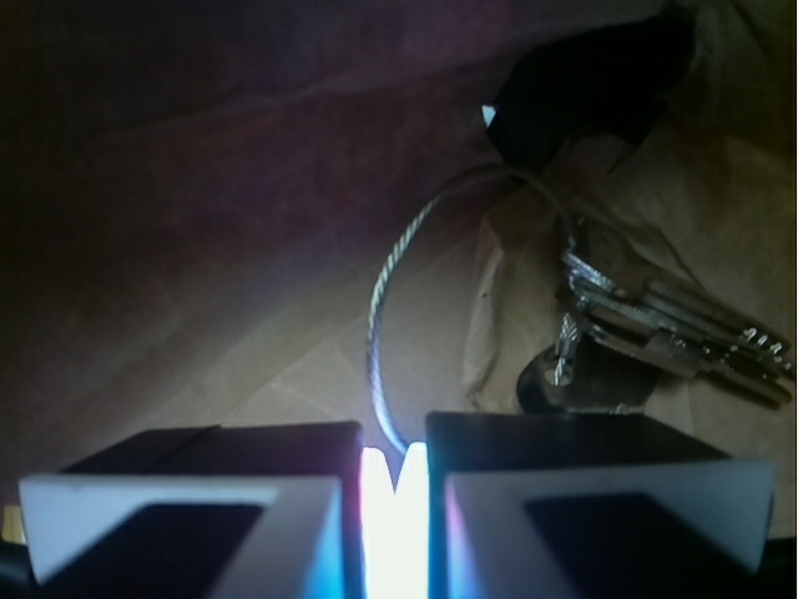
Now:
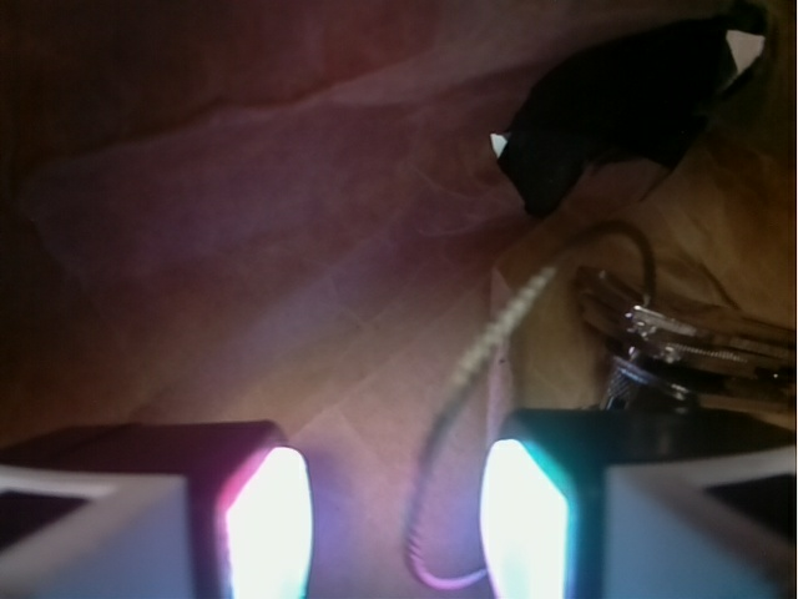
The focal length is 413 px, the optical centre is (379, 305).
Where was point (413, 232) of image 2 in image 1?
[407, 193]
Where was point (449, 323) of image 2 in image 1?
[432, 274]
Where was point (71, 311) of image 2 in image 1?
[118, 252]
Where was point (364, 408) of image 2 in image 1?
[356, 341]
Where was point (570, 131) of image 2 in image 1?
[552, 106]
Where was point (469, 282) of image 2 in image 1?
[453, 239]
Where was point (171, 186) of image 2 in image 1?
[199, 151]
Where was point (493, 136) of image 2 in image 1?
[483, 107]
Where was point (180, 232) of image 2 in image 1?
[206, 189]
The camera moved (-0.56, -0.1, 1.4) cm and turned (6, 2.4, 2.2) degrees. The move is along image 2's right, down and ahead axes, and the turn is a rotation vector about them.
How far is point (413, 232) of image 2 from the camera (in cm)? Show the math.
Match in image 1: (407, 193)
Lens distortion: small
With the camera's turn undone = (407, 193) rotated by (-6, -2.4, -2.2) degrees = (386, 238)
Disparity in x = 386 − 413 = -27 px
Pixels from centre = 386 − 379 = 7 px
Depth = (focal length × move right − pixels from centre × move ahead) ÷ disparity = (413 × (-0.56) − 7 × 1.4) ÷ (-27) = (-231.28 − 9.8) ÷ (-27) = -241.08 ÷ (-27) = 8.9 cm
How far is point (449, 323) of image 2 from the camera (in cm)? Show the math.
Match in image 1: (432, 274)
Lens distortion: small
With the camera's turn undone = (432, 274) rotated by (-6, -2.4, -2.2) degrees = (414, 316)
Disparity in x = 414 − 449 = -35 px
Pixels from centre = 414 − 379 = 35 px
Depth = (focal length × move right − pixels from centre × move ahead) ÷ disparity = (413 × (-0.56) − 35 × 1.4) ÷ (-35) = (-231.28 − 49) ÷ (-35) = -280.28 ÷ (-35) = 8.0 cm
